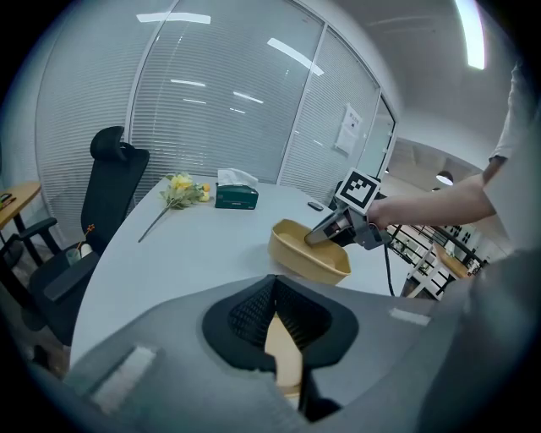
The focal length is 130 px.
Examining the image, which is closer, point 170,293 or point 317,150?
point 170,293

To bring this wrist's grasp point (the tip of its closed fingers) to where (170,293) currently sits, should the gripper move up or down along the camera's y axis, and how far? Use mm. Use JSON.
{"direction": "down", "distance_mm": 78}

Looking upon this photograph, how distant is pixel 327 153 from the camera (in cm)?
112.4

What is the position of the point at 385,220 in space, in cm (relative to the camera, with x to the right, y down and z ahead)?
(22.7, 1.0, 20.5)

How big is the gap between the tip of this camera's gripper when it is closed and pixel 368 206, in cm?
19.3

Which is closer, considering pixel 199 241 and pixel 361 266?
pixel 199 241

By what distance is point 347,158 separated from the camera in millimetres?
1276

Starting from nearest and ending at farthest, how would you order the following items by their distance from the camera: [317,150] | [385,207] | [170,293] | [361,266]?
[170,293] < [385,207] < [361,266] < [317,150]

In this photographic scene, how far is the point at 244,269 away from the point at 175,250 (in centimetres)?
16.0

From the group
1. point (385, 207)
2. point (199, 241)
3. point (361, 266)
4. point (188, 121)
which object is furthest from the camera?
point (188, 121)

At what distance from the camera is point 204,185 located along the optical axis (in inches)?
17.77

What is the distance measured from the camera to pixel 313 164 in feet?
3.67

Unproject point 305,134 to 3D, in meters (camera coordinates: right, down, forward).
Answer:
(0.277, -0.662, 0.933)

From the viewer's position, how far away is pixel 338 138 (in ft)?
3.55

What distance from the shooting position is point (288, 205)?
0.68 meters

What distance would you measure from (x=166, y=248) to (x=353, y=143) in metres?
1.76

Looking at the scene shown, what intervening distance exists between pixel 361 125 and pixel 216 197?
1.72m

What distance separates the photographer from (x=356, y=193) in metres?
0.20

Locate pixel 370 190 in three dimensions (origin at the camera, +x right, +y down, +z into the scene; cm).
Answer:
(17.2, -4.3, 18.9)

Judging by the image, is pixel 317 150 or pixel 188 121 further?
pixel 317 150

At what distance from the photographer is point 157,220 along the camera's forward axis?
0.936 feet

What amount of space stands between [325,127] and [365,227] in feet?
3.81

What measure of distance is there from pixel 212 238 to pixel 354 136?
1.67 m

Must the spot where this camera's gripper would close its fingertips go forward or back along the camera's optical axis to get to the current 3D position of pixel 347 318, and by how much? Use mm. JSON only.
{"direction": "back", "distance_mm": 66}

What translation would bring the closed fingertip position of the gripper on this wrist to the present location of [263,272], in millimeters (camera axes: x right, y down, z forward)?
(-26, 71, 152)

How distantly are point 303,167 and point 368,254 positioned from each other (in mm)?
891

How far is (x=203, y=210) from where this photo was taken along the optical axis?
1.348 feet
